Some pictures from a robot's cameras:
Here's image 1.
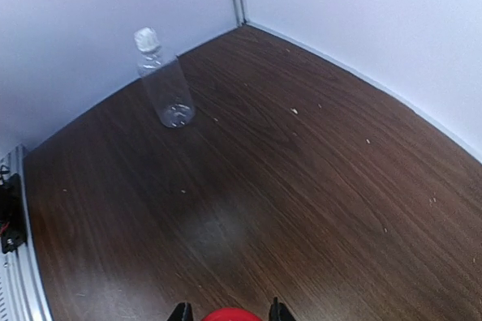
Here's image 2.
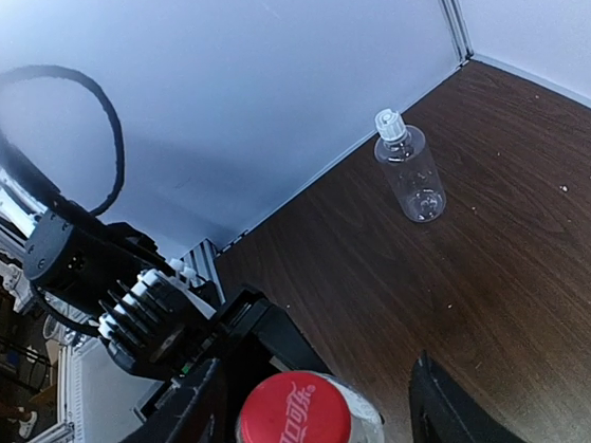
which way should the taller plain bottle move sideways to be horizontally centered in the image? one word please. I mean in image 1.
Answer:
right
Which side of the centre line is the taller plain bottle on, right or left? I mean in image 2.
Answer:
right
